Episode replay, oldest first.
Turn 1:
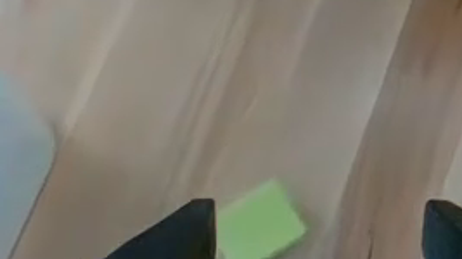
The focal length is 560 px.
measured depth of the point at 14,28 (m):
0.302
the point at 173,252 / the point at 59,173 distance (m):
0.212
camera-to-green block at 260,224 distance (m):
0.248
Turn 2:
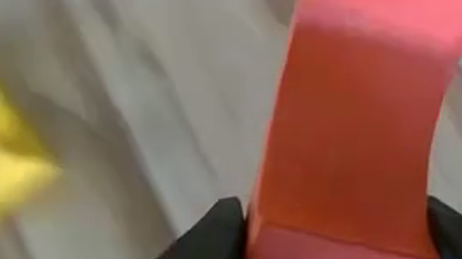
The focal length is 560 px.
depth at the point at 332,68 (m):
0.094
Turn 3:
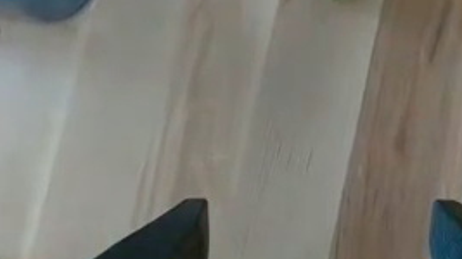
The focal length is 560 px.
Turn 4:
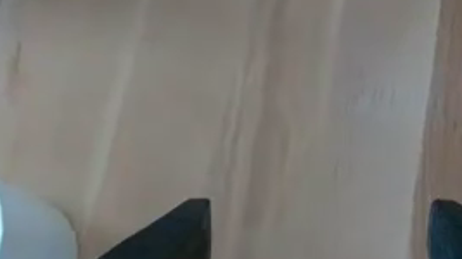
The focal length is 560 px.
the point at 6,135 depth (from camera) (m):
0.262
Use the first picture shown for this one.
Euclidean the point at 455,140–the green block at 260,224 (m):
0.105
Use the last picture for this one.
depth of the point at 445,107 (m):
0.242
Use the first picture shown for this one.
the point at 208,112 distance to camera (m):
0.281
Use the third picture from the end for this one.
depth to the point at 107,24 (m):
0.188
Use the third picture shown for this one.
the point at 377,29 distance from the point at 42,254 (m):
0.180
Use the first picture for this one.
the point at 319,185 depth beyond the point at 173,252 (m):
0.186
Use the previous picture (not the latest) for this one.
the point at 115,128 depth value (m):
0.260
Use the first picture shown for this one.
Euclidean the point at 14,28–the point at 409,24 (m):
0.205
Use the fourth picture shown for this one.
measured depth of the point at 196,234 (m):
0.090
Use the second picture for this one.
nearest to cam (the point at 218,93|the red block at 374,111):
red block at 374,111
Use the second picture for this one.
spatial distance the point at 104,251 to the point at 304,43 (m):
0.110
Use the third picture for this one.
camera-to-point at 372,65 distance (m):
0.222
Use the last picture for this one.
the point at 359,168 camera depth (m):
0.240
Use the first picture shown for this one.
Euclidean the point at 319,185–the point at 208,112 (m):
0.065
